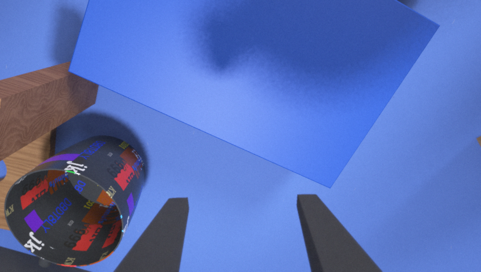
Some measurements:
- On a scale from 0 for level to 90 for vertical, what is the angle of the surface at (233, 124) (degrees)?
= 0
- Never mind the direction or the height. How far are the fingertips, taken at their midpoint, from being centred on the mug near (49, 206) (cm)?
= 14.5
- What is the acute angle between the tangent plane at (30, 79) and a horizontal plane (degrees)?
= 90
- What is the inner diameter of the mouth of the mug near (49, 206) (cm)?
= 8.1
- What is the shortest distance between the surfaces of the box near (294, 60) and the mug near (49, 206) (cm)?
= 5.9
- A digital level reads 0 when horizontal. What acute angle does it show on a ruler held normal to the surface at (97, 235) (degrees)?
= 4
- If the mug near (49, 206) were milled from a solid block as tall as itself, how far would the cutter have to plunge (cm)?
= 7.3
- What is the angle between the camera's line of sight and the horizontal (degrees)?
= 69
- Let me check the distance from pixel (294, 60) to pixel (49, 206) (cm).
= 23.3
